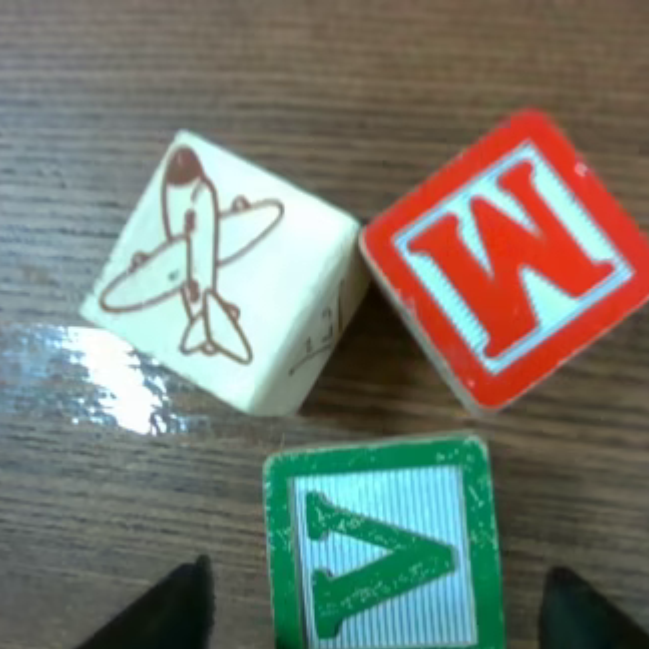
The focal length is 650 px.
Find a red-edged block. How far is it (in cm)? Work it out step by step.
Position in the image: (509, 253)
Opposite edges: (415, 331), (603, 191)
Apparent size = √((603 - 415)² + (331 - 191)²) = 234 px
Physical size ≈ 3.0 cm
Distance = focal length × physical size / apparent size = 650 × 3.0 / 234 = 8.3 cm
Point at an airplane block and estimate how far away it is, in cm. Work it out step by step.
Position in the image: (233, 281)
Opposite edges: (181, 373), (287, 182)
Apparent size = √((287 - 181)² + (373 - 182)²) = 218 px
Physical size ≈ 3.0 cm
Distance = focal length × physical size / apparent size = 650 × 3.0 / 218 = 8.9 cm
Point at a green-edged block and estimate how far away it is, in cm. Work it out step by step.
Position in the image: (379, 507)
Opposite edges: (271, 568), (497, 552)
Apparent size = √((497 - 271)² + (568 - 552)²) = 227 px
Physical size ≈ 2.9 cm
Distance = focal length × physical size / apparent size = 650 × 2.9 / 227 = 8.3 cm
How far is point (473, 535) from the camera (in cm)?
8.2
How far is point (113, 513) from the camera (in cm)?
11.8
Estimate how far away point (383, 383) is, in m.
0.115
